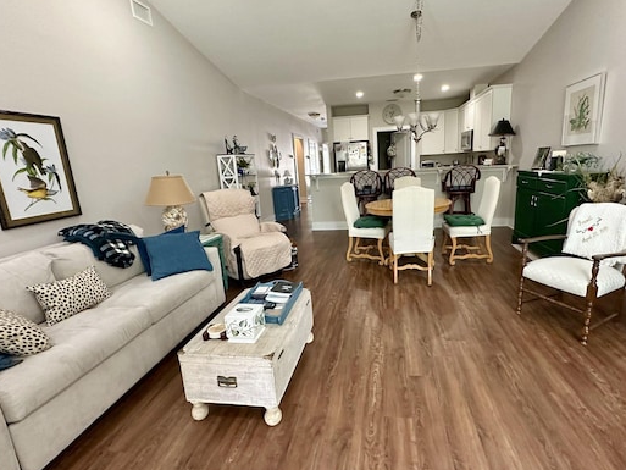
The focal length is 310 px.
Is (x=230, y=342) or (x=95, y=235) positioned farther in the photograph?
(x=95, y=235)

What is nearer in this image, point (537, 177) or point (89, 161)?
point (89, 161)

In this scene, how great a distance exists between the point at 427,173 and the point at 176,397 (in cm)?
488

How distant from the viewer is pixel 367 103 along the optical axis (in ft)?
24.0

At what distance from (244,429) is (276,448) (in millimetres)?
225

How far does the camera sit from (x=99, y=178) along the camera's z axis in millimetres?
2922

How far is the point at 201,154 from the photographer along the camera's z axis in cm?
450

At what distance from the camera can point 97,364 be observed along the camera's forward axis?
5.54 feet

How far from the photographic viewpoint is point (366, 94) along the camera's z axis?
21.3ft

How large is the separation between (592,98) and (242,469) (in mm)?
4369

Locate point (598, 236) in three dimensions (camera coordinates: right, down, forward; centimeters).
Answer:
(224, 1, 222)

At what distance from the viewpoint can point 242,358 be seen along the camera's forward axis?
1.54m

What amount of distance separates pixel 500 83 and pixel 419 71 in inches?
71.7

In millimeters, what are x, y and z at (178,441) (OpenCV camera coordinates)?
(-656, 1024, 1598)

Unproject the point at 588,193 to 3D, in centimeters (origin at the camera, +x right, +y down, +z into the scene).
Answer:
(247, -37, 254)

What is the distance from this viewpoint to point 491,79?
5.56 m

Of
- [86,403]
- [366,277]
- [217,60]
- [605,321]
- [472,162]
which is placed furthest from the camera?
[472,162]

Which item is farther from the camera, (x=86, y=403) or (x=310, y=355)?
(x=310, y=355)

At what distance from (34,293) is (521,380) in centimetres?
291

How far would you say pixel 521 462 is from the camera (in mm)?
1268

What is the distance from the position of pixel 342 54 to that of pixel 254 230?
9.48 feet

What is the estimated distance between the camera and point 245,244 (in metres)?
3.45

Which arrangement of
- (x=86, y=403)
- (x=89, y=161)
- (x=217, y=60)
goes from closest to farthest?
(x=86, y=403) < (x=89, y=161) < (x=217, y=60)
